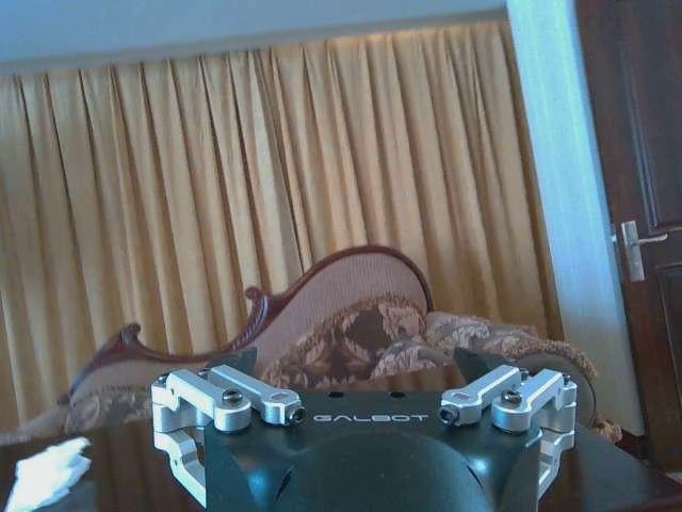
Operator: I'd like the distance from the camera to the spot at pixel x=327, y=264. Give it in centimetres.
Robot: 193
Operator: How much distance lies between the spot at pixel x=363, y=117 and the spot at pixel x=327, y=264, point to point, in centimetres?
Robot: 109
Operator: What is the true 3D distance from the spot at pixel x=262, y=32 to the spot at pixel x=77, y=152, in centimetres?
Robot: 125
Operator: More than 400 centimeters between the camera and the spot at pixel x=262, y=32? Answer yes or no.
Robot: No
